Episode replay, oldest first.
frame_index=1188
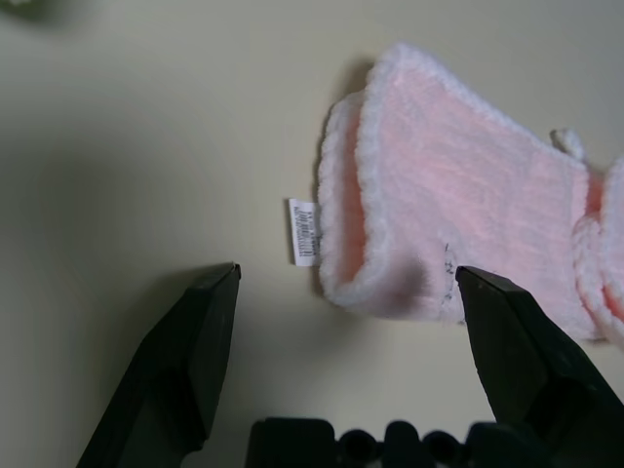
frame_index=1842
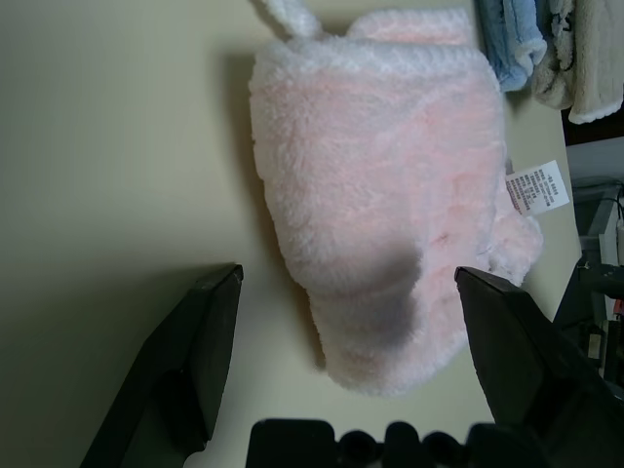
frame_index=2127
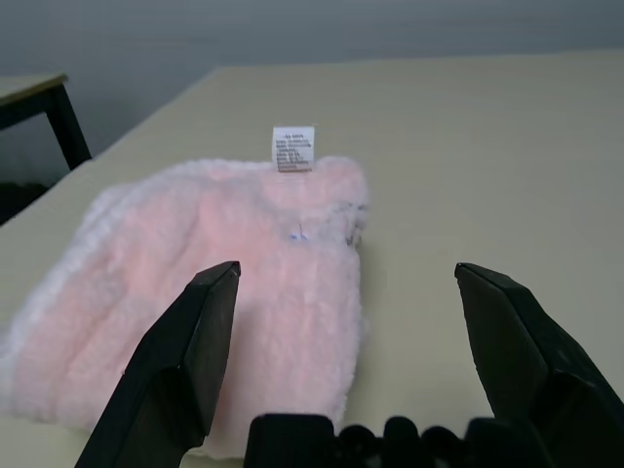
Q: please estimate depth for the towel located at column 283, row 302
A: 16.0 cm
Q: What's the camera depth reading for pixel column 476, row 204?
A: 34.6 cm
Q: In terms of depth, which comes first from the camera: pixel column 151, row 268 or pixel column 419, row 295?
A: pixel column 151, row 268
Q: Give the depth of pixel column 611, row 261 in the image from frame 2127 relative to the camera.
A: 26.9 cm
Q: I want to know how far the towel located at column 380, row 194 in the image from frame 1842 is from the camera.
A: 13.1 cm
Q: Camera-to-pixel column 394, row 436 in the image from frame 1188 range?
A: 6.6 cm
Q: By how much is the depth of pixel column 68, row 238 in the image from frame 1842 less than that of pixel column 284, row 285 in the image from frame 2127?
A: 7.0 cm
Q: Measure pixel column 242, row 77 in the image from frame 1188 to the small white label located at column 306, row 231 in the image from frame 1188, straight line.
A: 6.4 cm
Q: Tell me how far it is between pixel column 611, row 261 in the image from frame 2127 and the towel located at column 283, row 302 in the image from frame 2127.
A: 24.9 cm
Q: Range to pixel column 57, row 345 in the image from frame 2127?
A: 15.6 cm
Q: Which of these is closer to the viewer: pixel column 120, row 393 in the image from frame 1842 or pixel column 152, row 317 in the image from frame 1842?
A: pixel column 120, row 393 in the image from frame 1842
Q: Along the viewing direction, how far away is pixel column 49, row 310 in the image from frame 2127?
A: 16.1 cm
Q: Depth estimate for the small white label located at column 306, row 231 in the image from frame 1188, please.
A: 15.2 cm
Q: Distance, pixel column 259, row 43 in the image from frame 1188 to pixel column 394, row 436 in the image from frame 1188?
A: 14.8 cm
